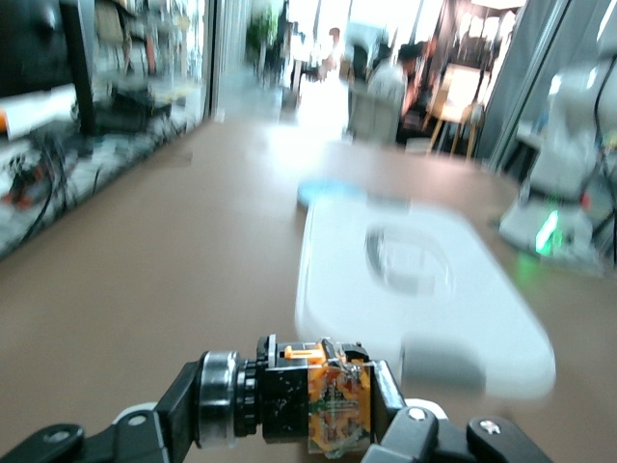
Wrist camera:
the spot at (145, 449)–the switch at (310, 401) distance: 5.9 centimetres
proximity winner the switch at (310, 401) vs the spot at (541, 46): The switch at (310, 401)
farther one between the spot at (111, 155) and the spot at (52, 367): The spot at (111, 155)
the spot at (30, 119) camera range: 101.2 centimetres
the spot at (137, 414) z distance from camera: 11.4 centimetres
